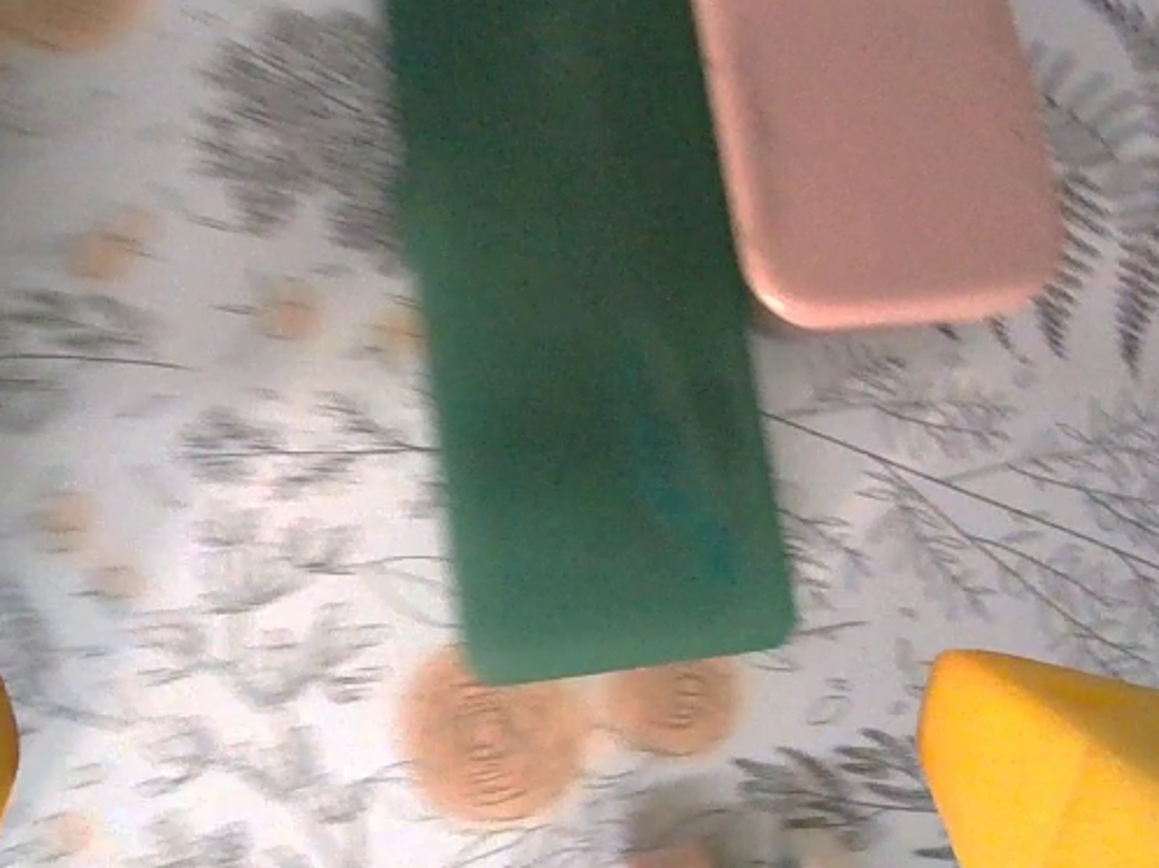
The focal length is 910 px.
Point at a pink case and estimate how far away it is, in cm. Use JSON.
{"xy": [871, 87], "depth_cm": 19.1}
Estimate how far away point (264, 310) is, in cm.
21.3
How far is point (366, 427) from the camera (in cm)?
20.9
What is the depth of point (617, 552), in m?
0.181
